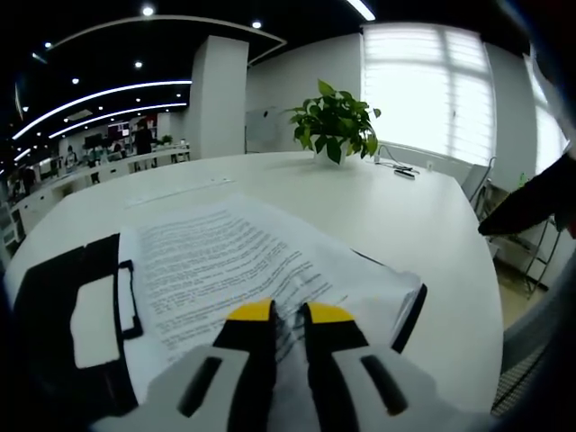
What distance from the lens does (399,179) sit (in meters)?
0.64

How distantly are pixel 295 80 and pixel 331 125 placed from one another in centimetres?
272.0

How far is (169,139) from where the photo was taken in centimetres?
420.4

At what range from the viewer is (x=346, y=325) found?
75 mm

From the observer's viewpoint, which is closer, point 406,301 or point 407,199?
point 406,301

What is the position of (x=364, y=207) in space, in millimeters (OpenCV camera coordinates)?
(136, -16, 332)

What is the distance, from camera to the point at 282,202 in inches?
13.24

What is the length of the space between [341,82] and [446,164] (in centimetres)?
173.4

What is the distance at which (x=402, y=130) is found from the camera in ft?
5.87

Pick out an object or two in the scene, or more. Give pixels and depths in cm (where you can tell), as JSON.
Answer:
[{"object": "potted plant", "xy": [335, 121]}, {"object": "printed page", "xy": [235, 261], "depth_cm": 16.0}]

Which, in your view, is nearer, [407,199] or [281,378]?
[281,378]

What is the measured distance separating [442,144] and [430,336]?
230.2 cm

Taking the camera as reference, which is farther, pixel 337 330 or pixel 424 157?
pixel 424 157

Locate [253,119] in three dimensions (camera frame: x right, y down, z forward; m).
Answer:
(-0.694, -1.820, 3.199)

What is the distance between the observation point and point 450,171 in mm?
1487

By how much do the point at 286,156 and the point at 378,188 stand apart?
68.2 cm

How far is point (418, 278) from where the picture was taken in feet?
0.44

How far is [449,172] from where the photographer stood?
149.7cm
